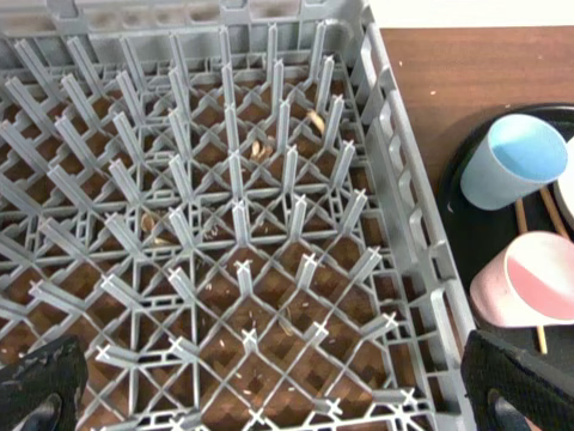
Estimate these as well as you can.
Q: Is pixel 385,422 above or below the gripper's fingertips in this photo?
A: below
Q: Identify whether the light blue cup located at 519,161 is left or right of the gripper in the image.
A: right
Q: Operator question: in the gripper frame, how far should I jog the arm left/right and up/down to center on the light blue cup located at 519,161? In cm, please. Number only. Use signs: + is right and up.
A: [24.7, -5.0]
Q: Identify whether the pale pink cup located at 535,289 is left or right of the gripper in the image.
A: right
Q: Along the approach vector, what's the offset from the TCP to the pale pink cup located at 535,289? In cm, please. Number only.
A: 20.9
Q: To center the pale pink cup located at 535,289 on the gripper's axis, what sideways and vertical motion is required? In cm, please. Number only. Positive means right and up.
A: [22.9, -13.6]
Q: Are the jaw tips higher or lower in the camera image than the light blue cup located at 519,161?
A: lower
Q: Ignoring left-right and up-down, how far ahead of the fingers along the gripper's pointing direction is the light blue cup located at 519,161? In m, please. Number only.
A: 0.308
